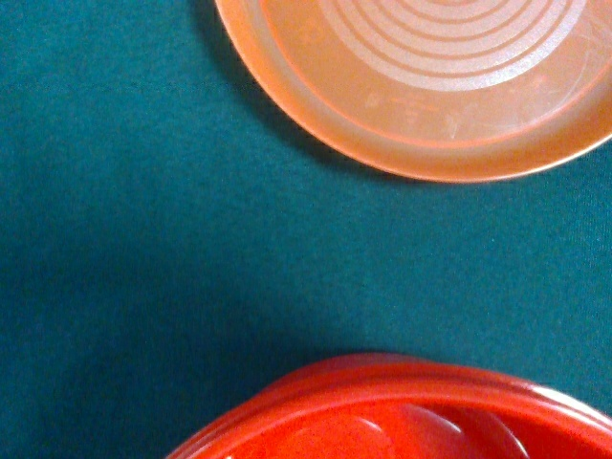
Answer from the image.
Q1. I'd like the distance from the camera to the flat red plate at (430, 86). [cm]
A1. Approximately 22.5 cm

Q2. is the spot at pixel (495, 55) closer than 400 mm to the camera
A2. Yes

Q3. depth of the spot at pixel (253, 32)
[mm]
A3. Approximately 221 mm

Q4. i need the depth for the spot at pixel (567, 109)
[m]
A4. Approximately 0.223 m

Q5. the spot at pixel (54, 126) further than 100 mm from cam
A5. Yes

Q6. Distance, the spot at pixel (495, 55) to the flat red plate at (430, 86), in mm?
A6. Approximately 27 mm

